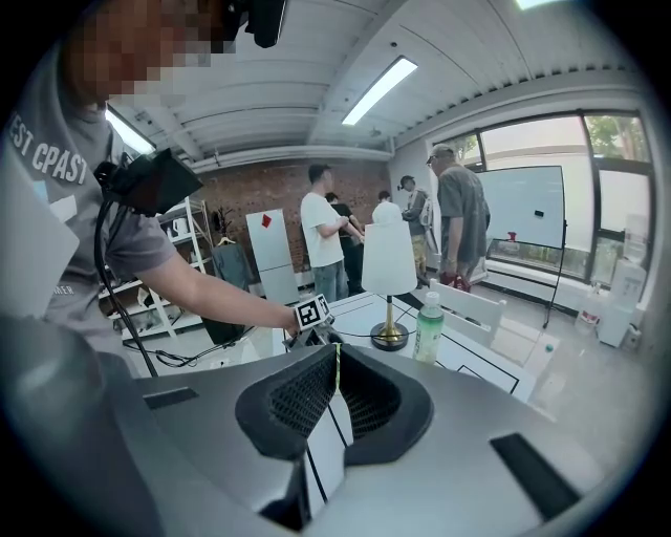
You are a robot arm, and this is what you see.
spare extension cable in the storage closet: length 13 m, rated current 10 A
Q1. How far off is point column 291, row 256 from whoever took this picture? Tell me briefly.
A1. Somewhere near 296cm.

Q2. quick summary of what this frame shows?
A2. A fisheye view of a bright workshop room where a person in a grey T-shirt reaches over a white table with a lamp and a green-labelled bottle, while several people stand in the background near a whiteboard.

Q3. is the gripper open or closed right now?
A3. The black jaws at the bottom look open, with a gap between them.

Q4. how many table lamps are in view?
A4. Just one

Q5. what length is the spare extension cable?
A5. 13 m

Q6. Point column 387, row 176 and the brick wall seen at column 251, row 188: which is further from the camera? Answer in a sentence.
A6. Point column 387, row 176 lies farther out.

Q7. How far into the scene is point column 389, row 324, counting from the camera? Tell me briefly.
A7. 48cm or so.

